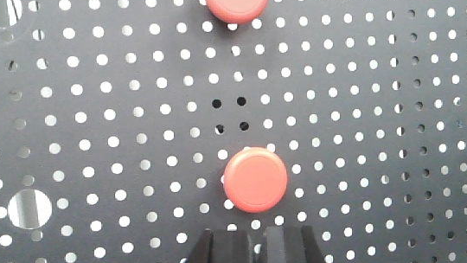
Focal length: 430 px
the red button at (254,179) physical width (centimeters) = 3.9
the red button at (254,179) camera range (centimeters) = 25.5
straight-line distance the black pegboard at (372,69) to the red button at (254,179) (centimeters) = 11.2
